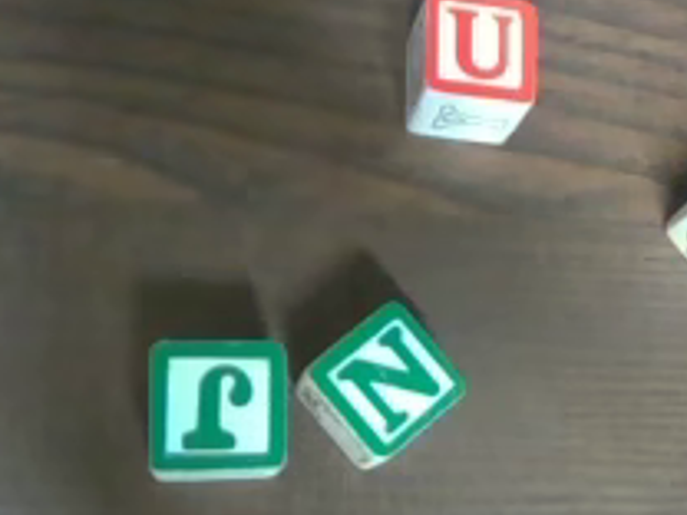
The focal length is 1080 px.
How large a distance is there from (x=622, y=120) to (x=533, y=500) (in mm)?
119

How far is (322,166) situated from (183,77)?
0.043 m

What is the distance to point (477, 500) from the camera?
11.29 inches

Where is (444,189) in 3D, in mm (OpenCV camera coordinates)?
(30, -19, 309)

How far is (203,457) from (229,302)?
53 millimetres

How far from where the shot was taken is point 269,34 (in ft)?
1.033

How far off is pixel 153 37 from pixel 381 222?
0.256 feet

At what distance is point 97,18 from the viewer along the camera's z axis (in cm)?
31.0

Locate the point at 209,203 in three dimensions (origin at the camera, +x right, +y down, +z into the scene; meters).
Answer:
(-0.033, -0.014, 0.300)

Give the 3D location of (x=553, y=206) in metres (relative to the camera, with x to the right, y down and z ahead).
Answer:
(0.062, -0.015, 0.312)

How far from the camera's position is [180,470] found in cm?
25.2

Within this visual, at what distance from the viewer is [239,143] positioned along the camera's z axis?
0.305m

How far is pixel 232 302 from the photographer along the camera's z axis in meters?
0.293

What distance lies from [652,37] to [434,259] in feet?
0.339

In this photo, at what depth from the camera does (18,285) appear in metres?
0.289

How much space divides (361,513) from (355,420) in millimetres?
36

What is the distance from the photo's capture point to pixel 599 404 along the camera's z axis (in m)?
0.298

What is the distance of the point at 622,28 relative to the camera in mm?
330
